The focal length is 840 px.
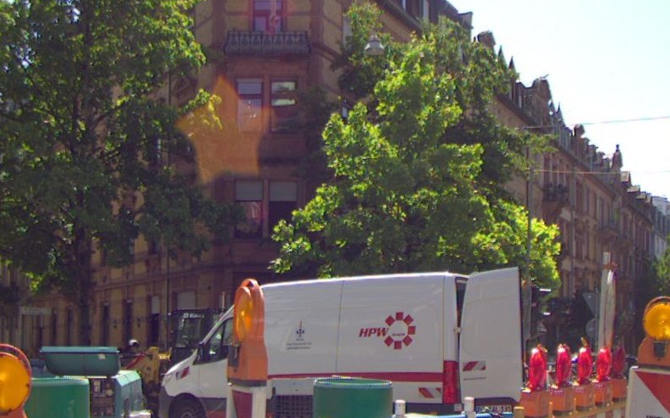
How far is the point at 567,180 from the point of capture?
217 feet

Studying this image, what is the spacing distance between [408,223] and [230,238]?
5803 millimetres

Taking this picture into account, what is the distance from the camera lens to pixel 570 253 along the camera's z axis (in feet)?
216

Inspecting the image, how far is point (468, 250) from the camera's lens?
74.0ft

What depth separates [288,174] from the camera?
30.4m

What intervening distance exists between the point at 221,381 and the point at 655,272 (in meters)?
76.2

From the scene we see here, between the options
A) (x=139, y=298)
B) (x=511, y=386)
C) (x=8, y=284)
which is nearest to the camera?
(x=511, y=386)

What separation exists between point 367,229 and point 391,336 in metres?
9.41

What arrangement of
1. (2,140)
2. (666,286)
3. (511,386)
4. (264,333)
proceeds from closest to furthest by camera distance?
(511,386), (264,333), (2,140), (666,286)

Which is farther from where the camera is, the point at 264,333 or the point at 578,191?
the point at 578,191

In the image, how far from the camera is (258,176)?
30.4 meters

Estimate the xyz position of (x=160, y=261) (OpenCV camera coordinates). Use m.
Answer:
(-7.29, 2.07, 34.43)

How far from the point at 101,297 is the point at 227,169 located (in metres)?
15.1

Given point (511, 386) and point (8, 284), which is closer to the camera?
point (511, 386)

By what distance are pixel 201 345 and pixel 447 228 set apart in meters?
9.53

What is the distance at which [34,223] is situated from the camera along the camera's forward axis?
27.5 meters

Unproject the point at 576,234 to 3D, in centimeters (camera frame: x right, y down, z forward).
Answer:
(1883, 208, 6853)

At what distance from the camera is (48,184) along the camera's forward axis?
23871 mm

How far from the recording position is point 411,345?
12157 mm

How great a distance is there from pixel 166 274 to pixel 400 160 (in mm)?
15688

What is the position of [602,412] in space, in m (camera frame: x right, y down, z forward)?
(1.56, 1.16, 5.00)

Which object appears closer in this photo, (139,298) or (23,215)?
(23,215)

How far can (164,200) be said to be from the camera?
24895 mm
